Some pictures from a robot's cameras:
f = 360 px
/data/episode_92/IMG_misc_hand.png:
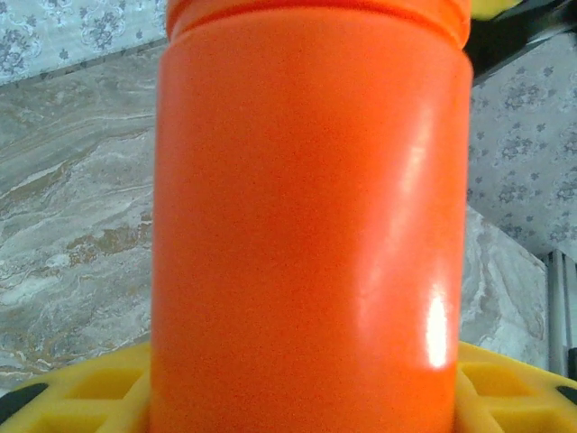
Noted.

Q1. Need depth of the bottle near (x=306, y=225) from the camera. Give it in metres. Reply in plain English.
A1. That's 0.048 m.

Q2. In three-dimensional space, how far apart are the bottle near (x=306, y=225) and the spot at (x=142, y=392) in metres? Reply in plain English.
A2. About 0.042 m.

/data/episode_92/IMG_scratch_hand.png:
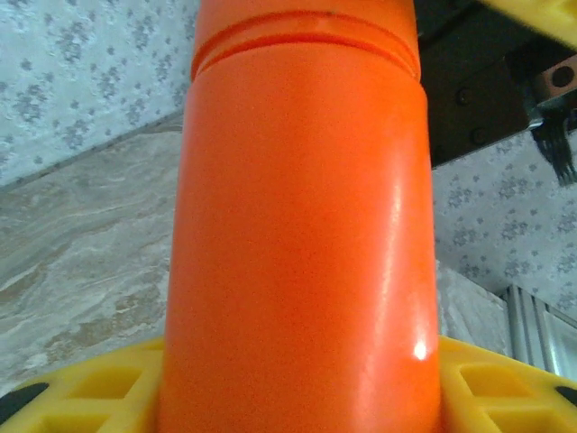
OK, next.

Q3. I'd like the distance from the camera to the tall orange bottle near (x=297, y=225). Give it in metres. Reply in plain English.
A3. 0.053 m or so.

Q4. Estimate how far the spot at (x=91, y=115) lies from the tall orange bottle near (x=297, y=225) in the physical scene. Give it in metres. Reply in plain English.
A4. 0.551 m or so.

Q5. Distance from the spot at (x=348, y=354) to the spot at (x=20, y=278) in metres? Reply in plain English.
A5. Around 0.428 m.

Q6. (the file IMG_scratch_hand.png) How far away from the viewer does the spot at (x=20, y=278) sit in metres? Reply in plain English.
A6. Somewhere near 0.363 m.

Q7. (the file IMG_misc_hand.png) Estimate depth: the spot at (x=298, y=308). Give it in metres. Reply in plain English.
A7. Its depth is about 0.048 m.

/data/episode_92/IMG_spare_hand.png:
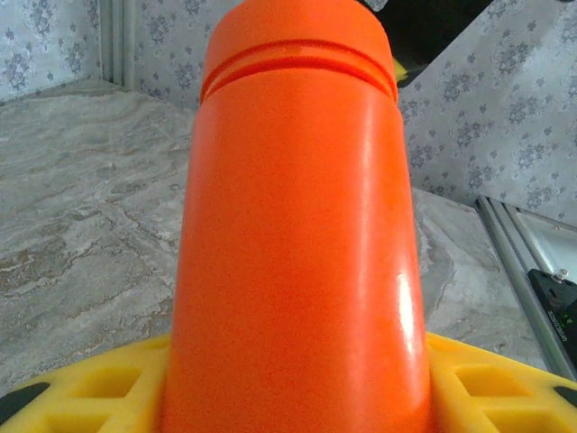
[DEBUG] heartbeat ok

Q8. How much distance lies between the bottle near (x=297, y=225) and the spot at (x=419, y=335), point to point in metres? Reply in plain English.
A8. roughly 0.031 m

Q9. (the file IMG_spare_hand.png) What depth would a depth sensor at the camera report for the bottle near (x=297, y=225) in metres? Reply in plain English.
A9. Around 0.059 m.

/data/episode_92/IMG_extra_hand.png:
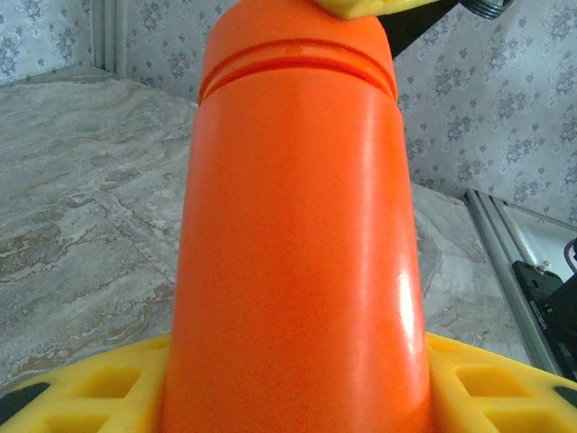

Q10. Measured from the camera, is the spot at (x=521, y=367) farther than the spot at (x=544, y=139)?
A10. no

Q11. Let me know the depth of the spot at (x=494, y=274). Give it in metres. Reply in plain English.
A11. Looks like 0.475 m.

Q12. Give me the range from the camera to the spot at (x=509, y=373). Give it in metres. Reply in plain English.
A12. The depth is 0.064 m.

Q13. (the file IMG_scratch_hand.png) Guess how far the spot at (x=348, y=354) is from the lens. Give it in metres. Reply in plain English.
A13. Roughly 0.052 m.

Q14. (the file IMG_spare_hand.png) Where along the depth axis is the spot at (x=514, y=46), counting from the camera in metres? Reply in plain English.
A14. Its depth is about 0.539 m.

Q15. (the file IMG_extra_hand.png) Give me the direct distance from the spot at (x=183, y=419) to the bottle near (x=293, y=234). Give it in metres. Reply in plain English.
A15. Just about 0.034 m.

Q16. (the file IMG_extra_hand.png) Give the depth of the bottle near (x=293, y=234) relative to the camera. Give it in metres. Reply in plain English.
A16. Around 0.058 m.

